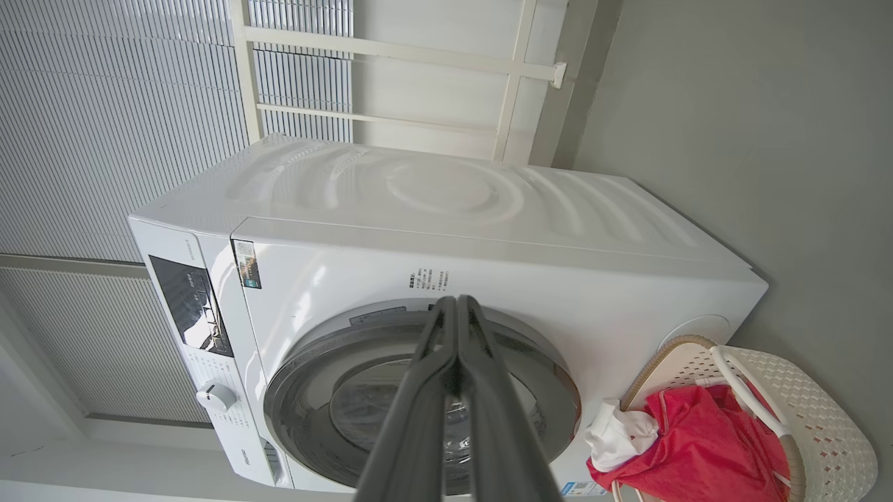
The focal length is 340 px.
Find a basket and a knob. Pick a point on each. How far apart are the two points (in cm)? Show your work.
Basket: pixel (817, 473), depth ~ 28.9 cm
Knob: pixel (215, 396), depth ~ 52.0 cm
Gap in the image plane ~ 69.4 cm
Depth gap = 52.0 - 28.9 = 23.1 cm
Total distance = sqrt(gap in the image plane**2 + depth gap**2) = sqrt(69.4**2 + 23.1**2) = 73.1 cm
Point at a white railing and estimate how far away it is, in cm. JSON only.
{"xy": [519, 72], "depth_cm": 113.8}
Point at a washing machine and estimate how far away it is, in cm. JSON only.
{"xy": [308, 246], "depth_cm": 40.5}
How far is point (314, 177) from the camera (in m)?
0.58
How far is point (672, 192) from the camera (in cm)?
68.7
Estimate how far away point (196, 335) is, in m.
0.48
